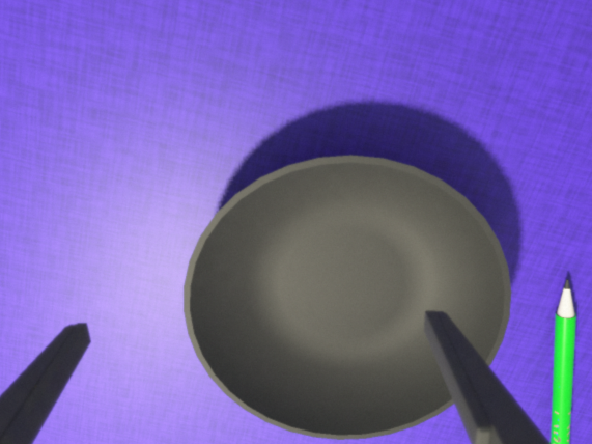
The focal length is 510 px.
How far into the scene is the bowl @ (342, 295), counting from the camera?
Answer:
0.263 m.
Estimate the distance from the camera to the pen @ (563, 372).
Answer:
It's 0.271 m away.
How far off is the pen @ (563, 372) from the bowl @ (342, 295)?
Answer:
The distance is about 0.124 m.
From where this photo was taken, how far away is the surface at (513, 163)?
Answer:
Somewhere near 0.239 m.
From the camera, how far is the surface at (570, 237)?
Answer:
Roughly 0.252 m from the viewpoint.
